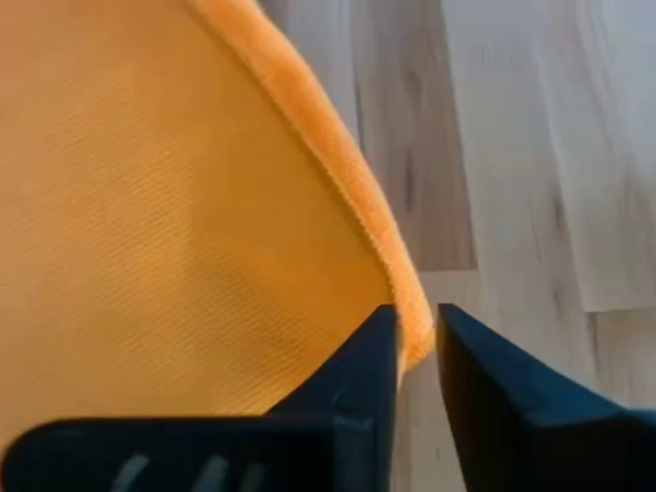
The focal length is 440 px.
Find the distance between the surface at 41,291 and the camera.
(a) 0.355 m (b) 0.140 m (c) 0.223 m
(b) 0.140 m
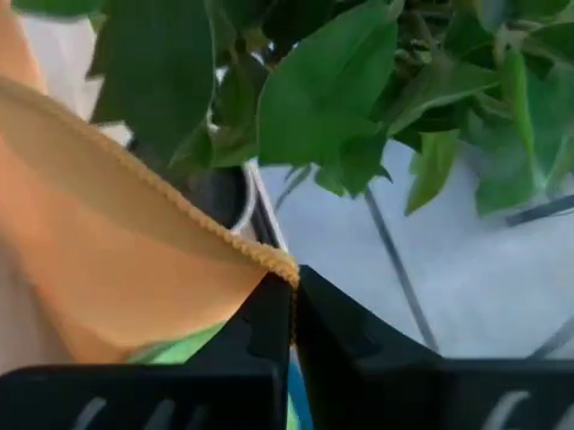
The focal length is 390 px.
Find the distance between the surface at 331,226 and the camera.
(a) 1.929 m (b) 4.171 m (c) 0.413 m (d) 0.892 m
(a) 1.929 m
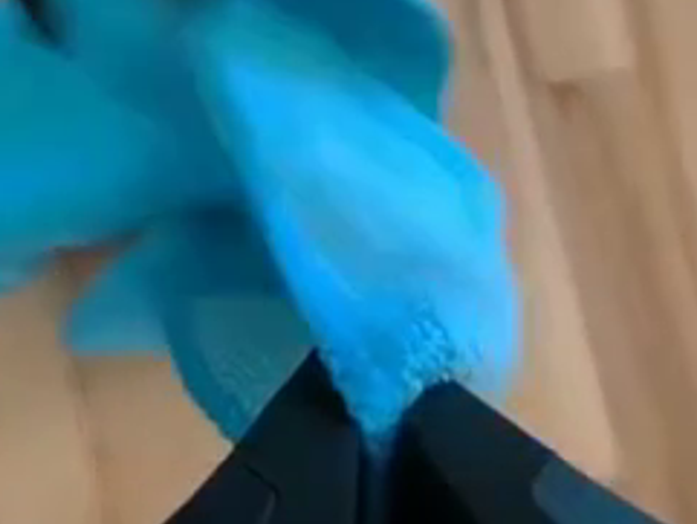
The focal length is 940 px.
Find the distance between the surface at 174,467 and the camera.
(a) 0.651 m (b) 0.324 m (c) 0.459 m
(b) 0.324 m
